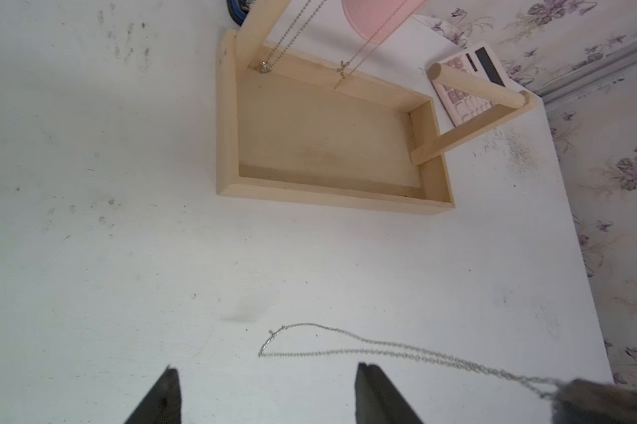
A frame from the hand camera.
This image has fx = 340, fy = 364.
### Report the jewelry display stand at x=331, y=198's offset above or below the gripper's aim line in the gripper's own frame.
Down by 7.7 centimeters.

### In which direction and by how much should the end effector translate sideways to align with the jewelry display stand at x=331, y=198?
Right by 5.9 centimeters.

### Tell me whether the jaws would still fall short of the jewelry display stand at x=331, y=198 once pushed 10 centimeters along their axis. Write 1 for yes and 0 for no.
1

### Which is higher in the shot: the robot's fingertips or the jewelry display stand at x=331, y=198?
The jewelry display stand at x=331, y=198.

